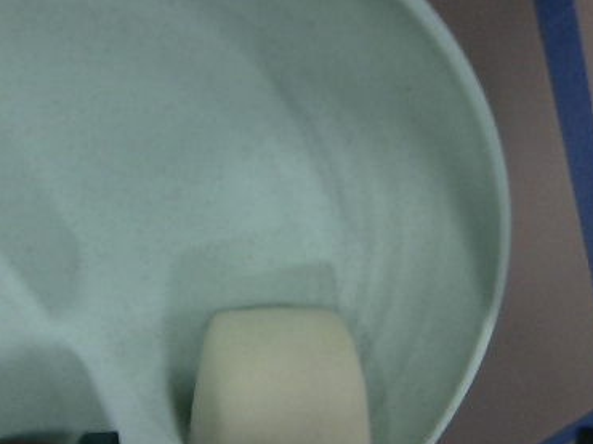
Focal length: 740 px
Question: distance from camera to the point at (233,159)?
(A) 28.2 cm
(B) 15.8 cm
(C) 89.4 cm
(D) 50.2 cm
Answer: B

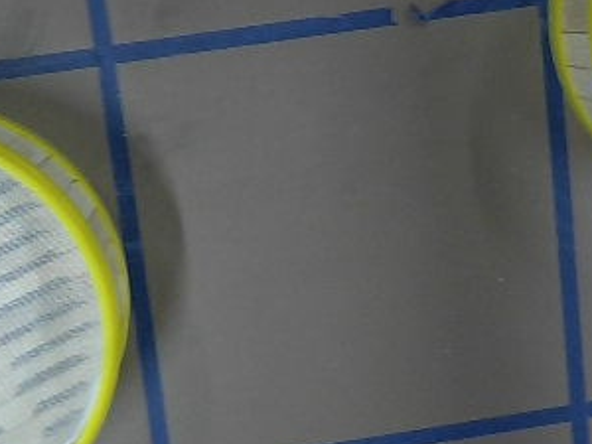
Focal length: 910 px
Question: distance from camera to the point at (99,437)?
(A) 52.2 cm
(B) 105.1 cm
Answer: A

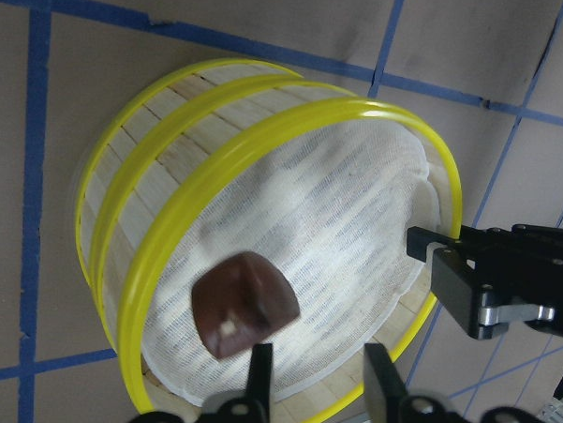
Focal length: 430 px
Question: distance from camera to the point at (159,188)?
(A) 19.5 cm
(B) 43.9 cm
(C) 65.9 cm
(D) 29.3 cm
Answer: A

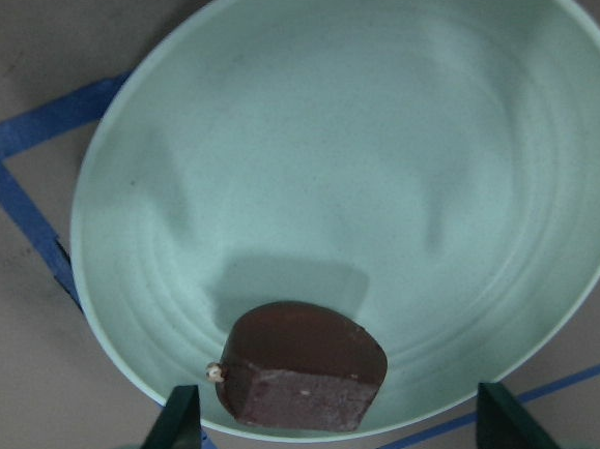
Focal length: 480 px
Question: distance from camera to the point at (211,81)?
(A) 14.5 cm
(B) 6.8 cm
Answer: A

